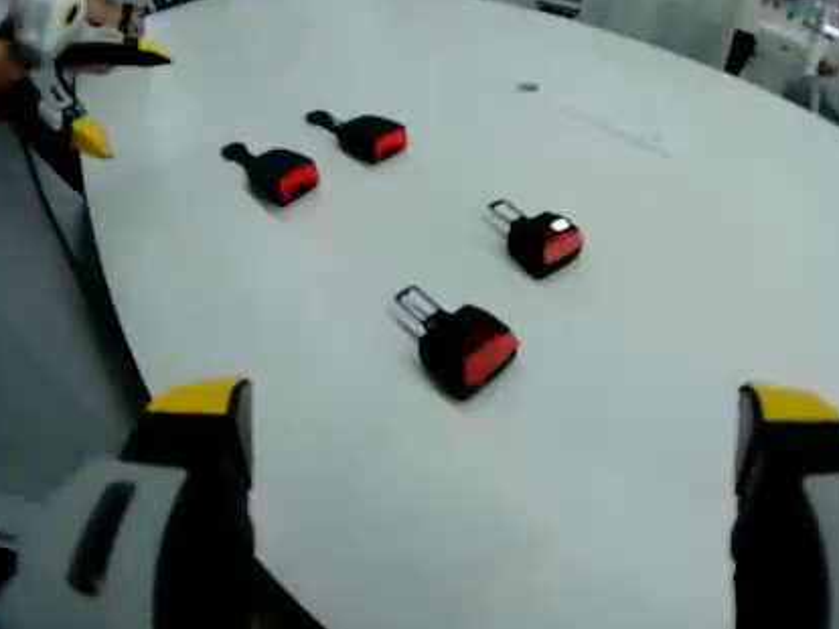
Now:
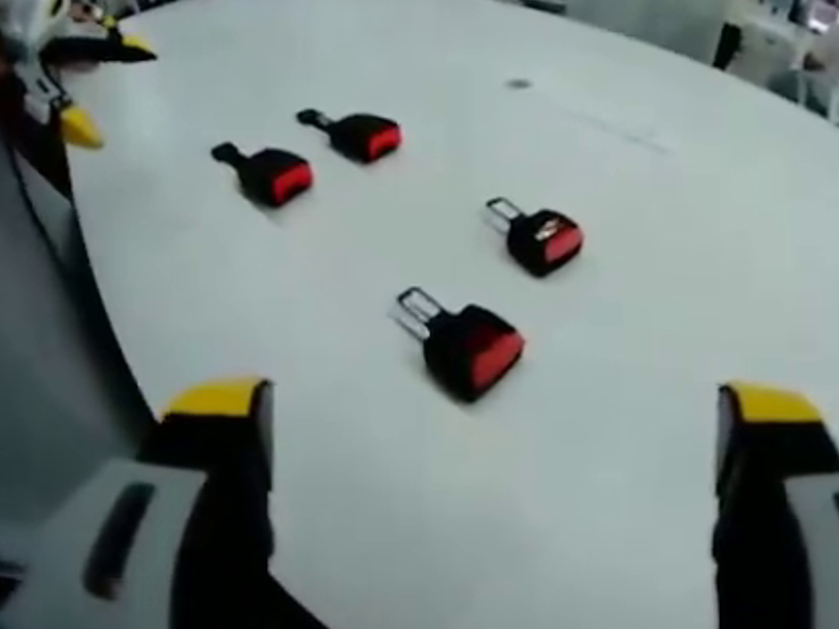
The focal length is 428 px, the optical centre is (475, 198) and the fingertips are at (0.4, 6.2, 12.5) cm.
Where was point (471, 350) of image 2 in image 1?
[465, 349]
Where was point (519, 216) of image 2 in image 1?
[521, 218]
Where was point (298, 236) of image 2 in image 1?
[302, 235]
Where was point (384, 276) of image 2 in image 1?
[382, 275]
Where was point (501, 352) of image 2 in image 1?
[495, 352]
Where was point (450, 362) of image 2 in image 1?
[445, 361]
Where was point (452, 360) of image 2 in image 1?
[448, 359]
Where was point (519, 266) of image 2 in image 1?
[518, 268]
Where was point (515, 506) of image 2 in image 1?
[507, 503]
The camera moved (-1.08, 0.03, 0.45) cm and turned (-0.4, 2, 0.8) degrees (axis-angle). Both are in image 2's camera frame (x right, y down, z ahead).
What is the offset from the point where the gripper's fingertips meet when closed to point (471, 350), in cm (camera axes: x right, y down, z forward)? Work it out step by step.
In image 1: (465, 349)
Lens distortion: small
Corrected for the turn = (465, 349) rotated by (0.4, -2, -0.8) degrees = (452, 346)
Disparity in x = 452 − 471 = -19 px
Pixels from centre = 452 − 475 = -23 px
Depth = (focal length × move right − pixels from centre × move ahead) ÷ disparity = (428 × (-1.08) − (-23) × 0.45) ÷ (-19) = (-462.24 − (-10.35)) ÷ (-19) = -451.89 ÷ (-19) = 23.8 cm
Right of the camera ≈ -0.2 cm
Down from the camera ≈ 8.9 cm
Offset = (right, down, depth) − fingertips = (-0.2, 8.9, 23.8) − (0.4, 6.2, 12.5) = (-0.6, 2.7, 11.3) cm
Between the fingers? no
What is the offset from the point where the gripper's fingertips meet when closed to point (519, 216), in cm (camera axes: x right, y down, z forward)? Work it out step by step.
In image 1: (521, 218)
Lens distortion: small
Corrected for the turn = (521, 218) rotated by (0.4, -2, -0.8) degrees = (506, 214)
Disparity in x = 506 − 519 = -13 px
Pixels from centre = 506 − 475 = 31 px
Depth = (focal length × move right − pixels from centre × move ahead) ÷ disparity = (428 × (-1.08) − 31 × 0.45) ÷ (-13) = (-462.24 − 13.95) ÷ (-13) = -476.19 ÷ (-13) = 36.6 cm
Right of the camera = (x − centre x) × depth ÷ focal length = (519 − 475) × 36.6 ÷ 428 = 3.8 cm
Down from the camera = (y − centre y) × depth ÷ focal length = (216 − 198) × 36.6 ÷ 428 = 1.5 cm
Offset = (right, down, depth) − fingertips = (3.8, 1.5, 36.6) − (0.4, 6.2, 12.5) = (3.4, -4.7, 24.1) cm
Between the fingers? no
